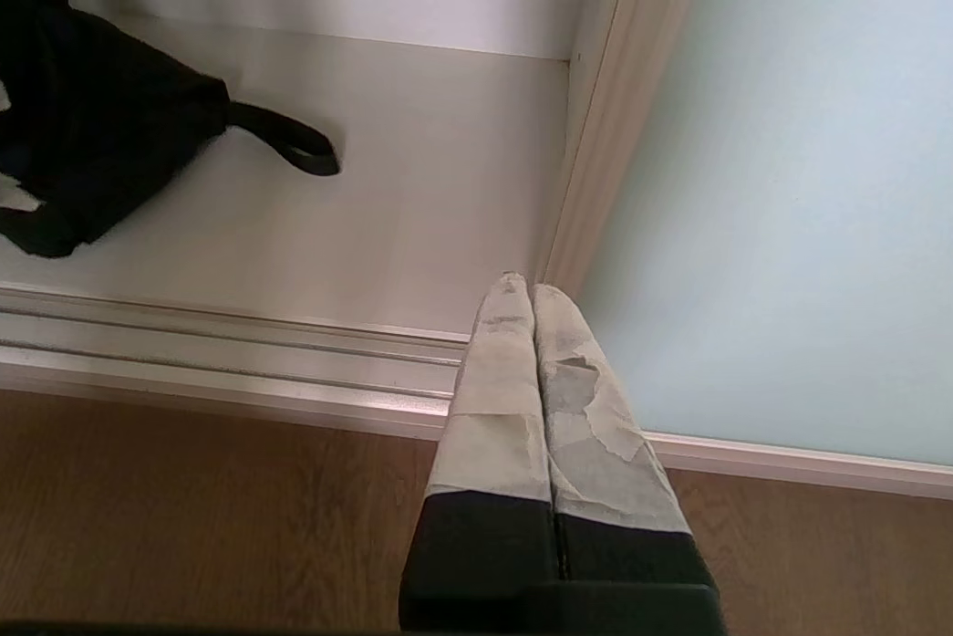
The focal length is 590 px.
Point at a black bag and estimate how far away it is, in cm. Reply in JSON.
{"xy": [88, 119], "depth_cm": 67.9}
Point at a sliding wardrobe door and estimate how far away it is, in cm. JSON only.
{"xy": [844, 229], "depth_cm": 28.8}
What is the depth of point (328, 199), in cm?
74.8
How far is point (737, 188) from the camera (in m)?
0.269
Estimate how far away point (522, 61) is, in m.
0.861
